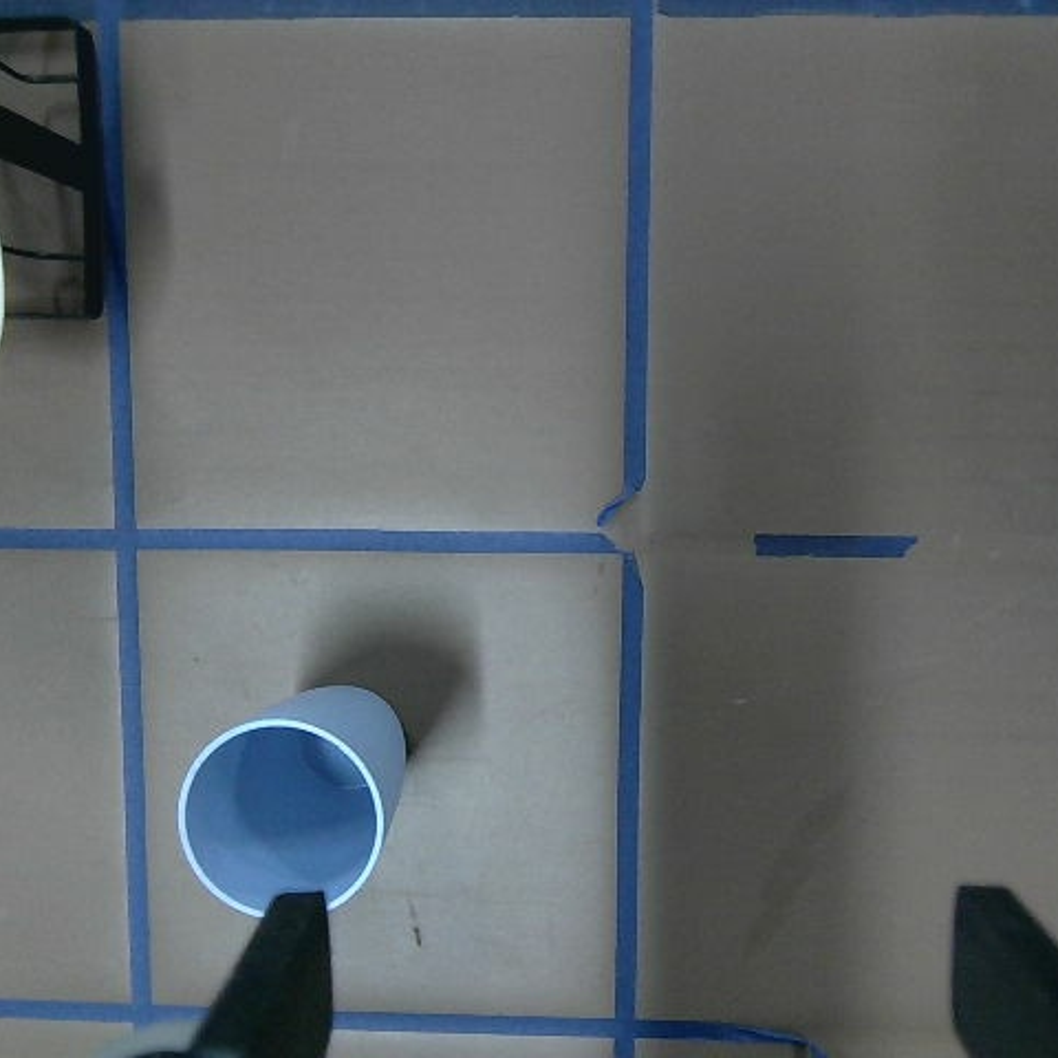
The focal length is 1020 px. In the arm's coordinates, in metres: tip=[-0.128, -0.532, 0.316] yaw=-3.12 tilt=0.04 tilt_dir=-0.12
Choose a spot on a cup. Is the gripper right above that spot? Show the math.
Cup: at (289, 794)
Spot straight below the gripper: (622, 587)
Error right in the image ~ -0.153 m
Error up in the image ~ -0.091 m
Image right, in the arm's axes = (cos(yaw), sin(yaw)) = (cos(-3.12), sin(-3.12)) = (-1.000, -0.022)
Image up, in the arm's axes = (-sin(yaw), cos(yaw)) = (0.022, -1.000)
Move = error right * image right + error up * image up = -0.153 * (-1.000, -0.022) + (-0.091) * (0.022, -1.000) = (0.151, 0.094) m
New position = tip + move = (-0.128, -0.532) + (0.151, 0.094) = (0.023, -0.438) m
Length of the move = sqrt(0.151**2 + 0.094**2) = 0.178 m
Lined up (within 0.02 m)? 0.178 >= 0.02, so no
